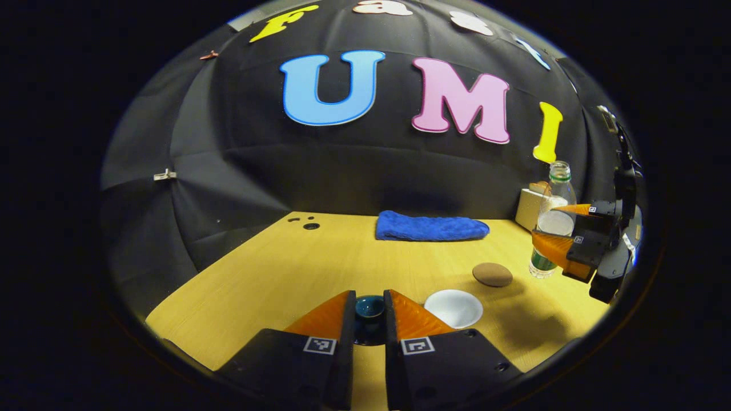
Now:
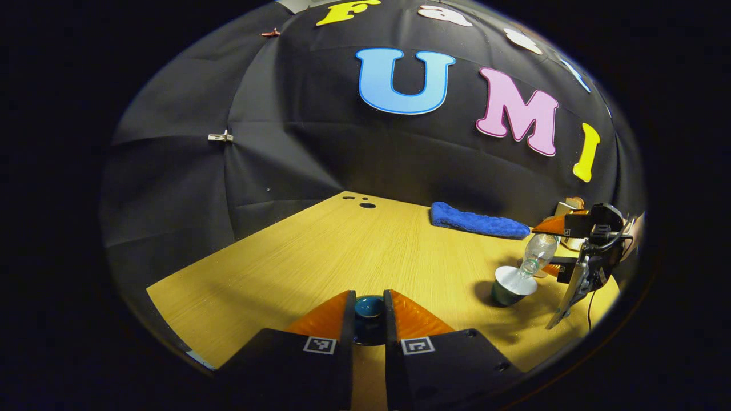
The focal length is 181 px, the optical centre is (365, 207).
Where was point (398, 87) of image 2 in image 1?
[323, 95]
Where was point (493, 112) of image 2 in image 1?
[430, 106]
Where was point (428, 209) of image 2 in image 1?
[376, 220]
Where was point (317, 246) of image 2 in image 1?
[252, 282]
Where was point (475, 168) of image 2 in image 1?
[418, 169]
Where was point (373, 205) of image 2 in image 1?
[318, 225]
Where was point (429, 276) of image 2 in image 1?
hidden
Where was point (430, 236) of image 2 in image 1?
[376, 252]
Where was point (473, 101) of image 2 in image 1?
[406, 98]
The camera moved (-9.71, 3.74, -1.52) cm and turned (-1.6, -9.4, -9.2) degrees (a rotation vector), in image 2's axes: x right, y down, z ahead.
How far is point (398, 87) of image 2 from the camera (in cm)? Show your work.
Same point in image 1: (323, 95)
Lens distortion: too large to triangulate
Depth: about 46.6 cm
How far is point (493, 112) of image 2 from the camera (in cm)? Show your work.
Same point in image 1: (430, 106)
Lens distortion: too large to triangulate
Depth: about 41.0 cm
